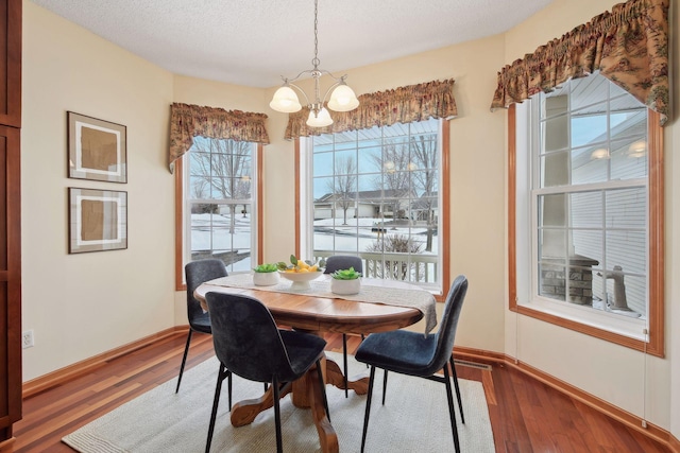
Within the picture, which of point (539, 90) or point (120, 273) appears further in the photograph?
point (120, 273)

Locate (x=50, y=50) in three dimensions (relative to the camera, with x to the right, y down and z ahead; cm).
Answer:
(-215, -131, 238)

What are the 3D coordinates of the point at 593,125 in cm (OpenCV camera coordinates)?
(175, -70, 221)

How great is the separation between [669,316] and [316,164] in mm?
3032

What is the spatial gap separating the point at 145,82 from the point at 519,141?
3.43 metres

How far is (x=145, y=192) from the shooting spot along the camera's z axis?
3.09 metres

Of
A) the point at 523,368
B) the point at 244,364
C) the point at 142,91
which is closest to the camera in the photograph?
the point at 244,364

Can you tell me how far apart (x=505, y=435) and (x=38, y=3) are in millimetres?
4168

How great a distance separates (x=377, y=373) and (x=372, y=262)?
115 cm

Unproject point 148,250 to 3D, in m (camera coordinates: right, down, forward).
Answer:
(-1.88, 0.24, 3.14)

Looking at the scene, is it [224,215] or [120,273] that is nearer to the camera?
[120,273]

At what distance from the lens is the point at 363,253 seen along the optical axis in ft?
11.1

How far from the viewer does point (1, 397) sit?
172 cm

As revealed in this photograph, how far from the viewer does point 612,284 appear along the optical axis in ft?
6.97

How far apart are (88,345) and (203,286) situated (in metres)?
1.47

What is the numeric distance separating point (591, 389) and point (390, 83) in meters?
2.89

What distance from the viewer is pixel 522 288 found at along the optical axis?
2600 millimetres

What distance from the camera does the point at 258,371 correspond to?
1500 millimetres

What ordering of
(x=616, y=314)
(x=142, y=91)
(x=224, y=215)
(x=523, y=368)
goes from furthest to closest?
(x=224, y=215), (x=142, y=91), (x=523, y=368), (x=616, y=314)

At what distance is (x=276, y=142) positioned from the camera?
12.0 feet

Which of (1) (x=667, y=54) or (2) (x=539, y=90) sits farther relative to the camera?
(2) (x=539, y=90)

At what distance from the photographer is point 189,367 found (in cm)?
263

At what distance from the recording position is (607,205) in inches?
83.9
